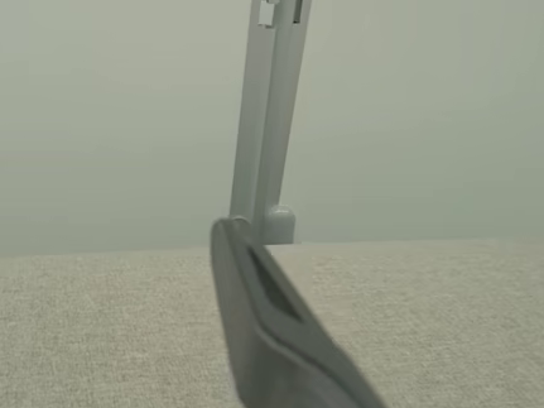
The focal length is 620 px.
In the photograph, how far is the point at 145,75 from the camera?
671 millimetres

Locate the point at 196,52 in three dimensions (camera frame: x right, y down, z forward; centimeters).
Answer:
(-7.9, -16.5, 68.3)

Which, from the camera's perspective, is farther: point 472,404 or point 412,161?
point 412,161

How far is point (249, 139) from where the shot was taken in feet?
2.47

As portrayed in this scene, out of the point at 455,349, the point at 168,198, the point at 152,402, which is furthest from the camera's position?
the point at 168,198

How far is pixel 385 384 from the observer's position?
0.33 metres

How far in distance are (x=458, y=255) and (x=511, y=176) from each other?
0.45 metres

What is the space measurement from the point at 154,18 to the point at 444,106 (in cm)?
36.8

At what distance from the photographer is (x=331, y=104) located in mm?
777

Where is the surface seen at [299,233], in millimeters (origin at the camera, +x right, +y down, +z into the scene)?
(32, 37, 834)

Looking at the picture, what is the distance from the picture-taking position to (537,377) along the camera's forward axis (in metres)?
0.36

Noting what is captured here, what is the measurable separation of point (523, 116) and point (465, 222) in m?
0.14

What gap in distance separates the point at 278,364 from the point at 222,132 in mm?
660

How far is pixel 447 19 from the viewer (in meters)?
0.78

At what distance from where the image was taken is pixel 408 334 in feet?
1.23

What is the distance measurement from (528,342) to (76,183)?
0.48m

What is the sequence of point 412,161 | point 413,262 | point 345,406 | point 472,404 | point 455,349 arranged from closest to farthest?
point 345,406 < point 472,404 < point 455,349 < point 413,262 < point 412,161

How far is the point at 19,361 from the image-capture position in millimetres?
296

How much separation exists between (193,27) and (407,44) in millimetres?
248

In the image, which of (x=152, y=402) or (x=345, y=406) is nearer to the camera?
(x=345, y=406)

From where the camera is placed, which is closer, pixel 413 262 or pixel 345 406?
pixel 345 406

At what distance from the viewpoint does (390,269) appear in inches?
17.96

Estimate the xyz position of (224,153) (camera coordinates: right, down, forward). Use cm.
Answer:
(-5.4, -5.9, 74.5)
